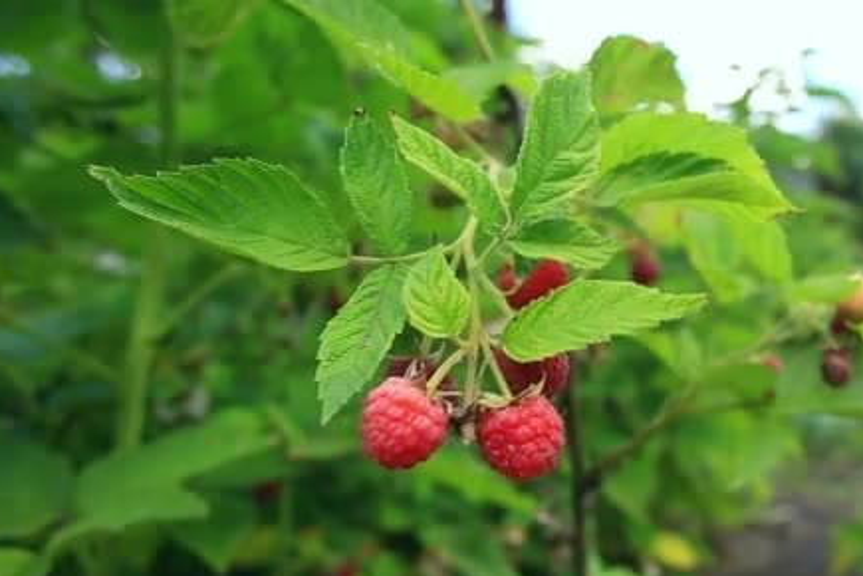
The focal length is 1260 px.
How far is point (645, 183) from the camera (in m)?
0.318
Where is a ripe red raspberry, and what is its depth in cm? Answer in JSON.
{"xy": [401, 424], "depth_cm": 27.1}
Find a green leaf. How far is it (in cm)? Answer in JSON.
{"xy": [239, 211], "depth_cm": 27.7}
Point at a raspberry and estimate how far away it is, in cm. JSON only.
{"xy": [520, 437], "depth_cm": 27.3}
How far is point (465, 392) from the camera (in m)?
0.286
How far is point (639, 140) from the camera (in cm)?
32.6
